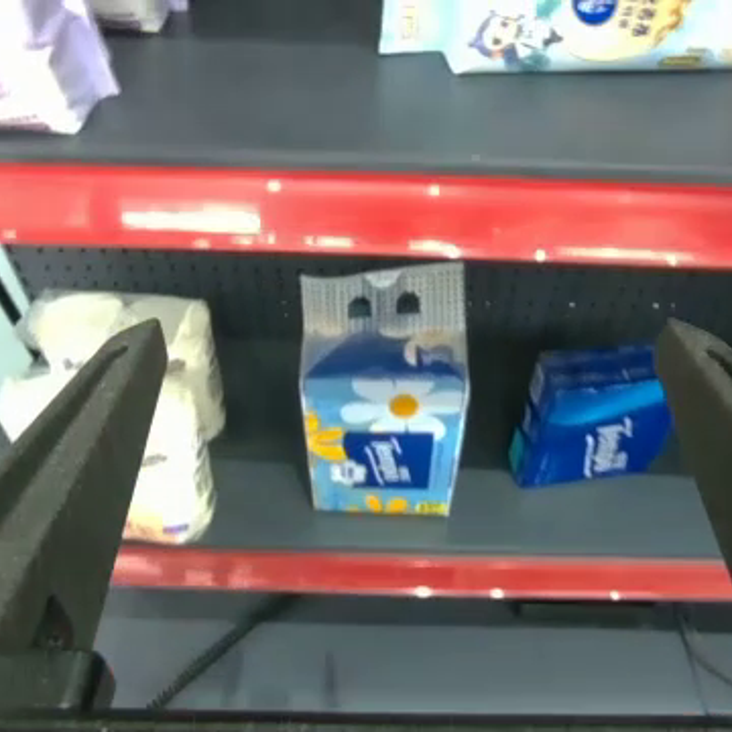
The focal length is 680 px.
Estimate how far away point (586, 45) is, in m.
0.39
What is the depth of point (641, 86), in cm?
39.4
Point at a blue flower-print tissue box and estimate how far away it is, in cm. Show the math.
Pixel: (385, 415)
Opposite edges: (299, 389), (468, 389)
Apparent size = 468 - 299 = 169 px
Physical size: about 13.2 cm
Depth = focal length * physical size / apparent size = 680 * 13.2 / 169 = 53.1 cm
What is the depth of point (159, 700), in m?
0.92
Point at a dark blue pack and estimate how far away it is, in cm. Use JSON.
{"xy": [600, 415], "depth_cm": 60.3}
